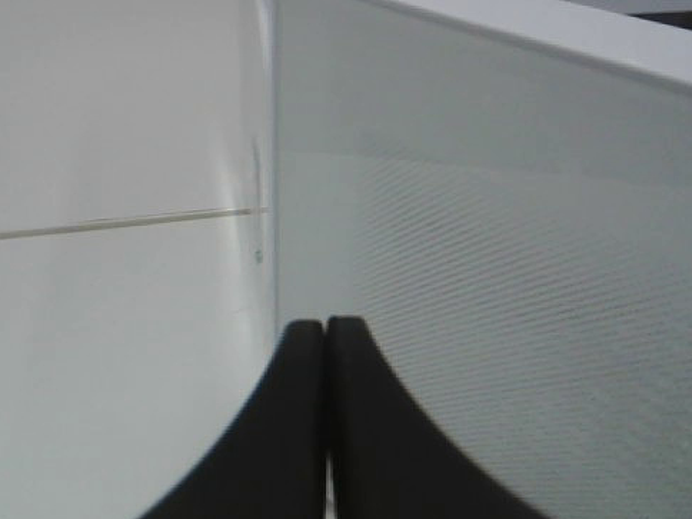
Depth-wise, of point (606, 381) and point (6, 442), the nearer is point (606, 381).
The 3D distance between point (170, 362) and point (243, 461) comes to three hundred sixty-one millimetres.
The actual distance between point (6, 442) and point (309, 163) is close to two hundred forty-seven millimetres.
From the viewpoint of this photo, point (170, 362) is four hundred twenty-six millimetres away.
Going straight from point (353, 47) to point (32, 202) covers four hundred forty-two millimetres.
